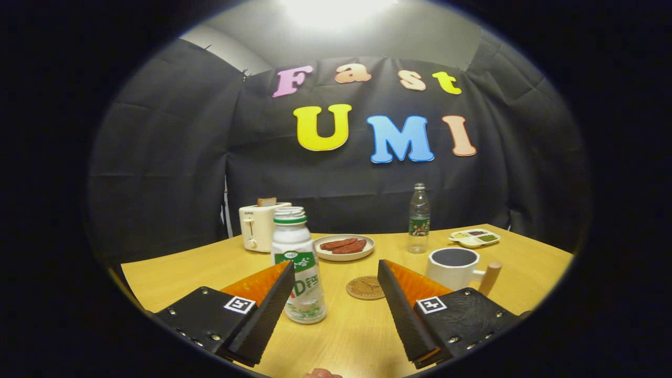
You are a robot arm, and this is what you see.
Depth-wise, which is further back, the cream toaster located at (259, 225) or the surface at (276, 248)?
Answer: cream toaster located at (259, 225)
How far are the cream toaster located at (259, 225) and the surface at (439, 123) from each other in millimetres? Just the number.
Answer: 1060
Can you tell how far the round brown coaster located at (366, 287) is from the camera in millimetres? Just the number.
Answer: 273
